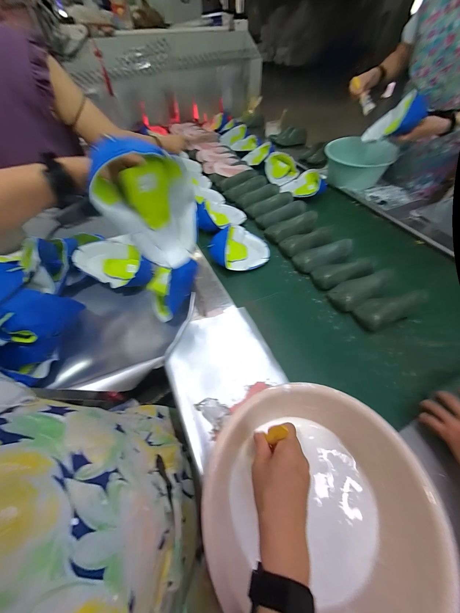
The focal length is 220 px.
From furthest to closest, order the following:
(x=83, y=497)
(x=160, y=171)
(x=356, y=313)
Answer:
(x=356, y=313)
(x=160, y=171)
(x=83, y=497)

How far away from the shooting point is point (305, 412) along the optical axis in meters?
0.43

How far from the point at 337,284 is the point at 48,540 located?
771mm

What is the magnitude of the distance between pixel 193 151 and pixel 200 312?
50.44 inches

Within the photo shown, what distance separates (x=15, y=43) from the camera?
0.57 metres

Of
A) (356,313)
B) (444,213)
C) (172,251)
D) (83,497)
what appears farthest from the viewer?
(444,213)

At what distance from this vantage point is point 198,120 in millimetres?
1783

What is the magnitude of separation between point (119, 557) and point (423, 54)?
1.58 meters

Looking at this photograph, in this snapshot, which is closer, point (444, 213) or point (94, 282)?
point (94, 282)

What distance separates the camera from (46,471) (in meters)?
0.18

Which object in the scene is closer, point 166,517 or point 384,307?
point 166,517

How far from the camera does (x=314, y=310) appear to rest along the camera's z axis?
0.69 metres

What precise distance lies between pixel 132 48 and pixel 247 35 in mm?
749

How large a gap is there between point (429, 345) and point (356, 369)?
0.23 metres

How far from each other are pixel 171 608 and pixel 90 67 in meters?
2.07

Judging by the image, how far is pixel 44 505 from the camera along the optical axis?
16.5 centimetres

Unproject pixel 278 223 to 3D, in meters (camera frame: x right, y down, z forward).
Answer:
(0.197, -0.336, 0.902)

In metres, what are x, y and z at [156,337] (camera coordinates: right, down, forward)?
(-0.193, 0.081, 0.592)

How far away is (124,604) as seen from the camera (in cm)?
17.1

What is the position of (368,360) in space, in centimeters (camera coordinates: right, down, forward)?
(36.5, 14.2, 59.1)

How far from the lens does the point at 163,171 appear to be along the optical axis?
0.38 metres

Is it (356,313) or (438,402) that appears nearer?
(438,402)

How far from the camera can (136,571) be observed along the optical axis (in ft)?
0.64
